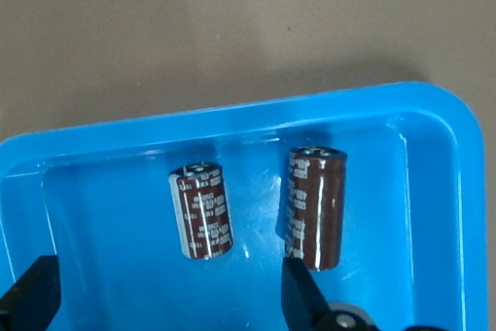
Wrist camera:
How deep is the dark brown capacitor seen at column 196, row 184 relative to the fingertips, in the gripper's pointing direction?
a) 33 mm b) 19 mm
a)
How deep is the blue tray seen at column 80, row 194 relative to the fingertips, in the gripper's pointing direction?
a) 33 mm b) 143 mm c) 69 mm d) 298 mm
c)
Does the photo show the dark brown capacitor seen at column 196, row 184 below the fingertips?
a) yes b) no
b)
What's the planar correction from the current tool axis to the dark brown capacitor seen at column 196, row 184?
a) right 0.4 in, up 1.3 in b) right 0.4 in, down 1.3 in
a)
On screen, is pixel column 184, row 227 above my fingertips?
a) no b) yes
b)
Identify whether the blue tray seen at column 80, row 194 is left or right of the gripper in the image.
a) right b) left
b)
